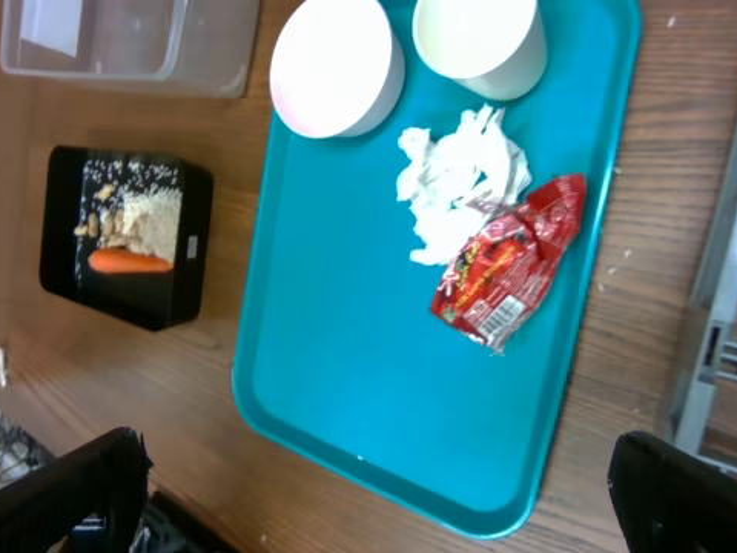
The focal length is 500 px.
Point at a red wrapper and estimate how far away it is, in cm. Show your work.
Pixel: (496, 281)
Edges: (456, 328), (584, 180)
Apparent size = sqrt((584 - 456)^2 + (328 - 180)^2) = 196 px
Actual size ≈ 12.4 cm
Distance from the camera = focal length * actual size / apparent size = 500 * 12.4 / 196 = 31.6 cm
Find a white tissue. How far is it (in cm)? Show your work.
Pixel: (441, 183)
Edges: (411, 201), (527, 166)
Apparent size = sqrt((527 - 411)^2 + (201 - 166)^2) = 121 px
Actual size ≈ 8.5 cm
Distance from the camera = focal length * actual size / apparent size = 500 * 8.5 / 121 = 35.1 cm
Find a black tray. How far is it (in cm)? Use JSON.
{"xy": [155, 300], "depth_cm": 57.8}
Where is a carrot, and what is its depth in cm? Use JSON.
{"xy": [111, 260], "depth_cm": 58.3}
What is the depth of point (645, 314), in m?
0.325
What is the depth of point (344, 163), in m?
0.439
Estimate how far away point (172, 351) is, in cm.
56.9
